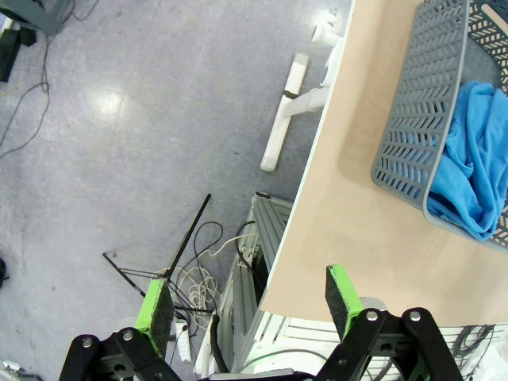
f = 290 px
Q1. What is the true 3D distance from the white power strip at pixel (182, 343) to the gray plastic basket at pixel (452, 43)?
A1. 1507 mm.

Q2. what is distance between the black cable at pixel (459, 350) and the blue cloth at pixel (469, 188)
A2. 806 mm.

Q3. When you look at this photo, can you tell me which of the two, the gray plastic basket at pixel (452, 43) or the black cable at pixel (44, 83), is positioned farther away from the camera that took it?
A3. The black cable.

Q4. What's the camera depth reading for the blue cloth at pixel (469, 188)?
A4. 235 mm.

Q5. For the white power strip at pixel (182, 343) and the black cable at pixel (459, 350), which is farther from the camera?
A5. The white power strip.

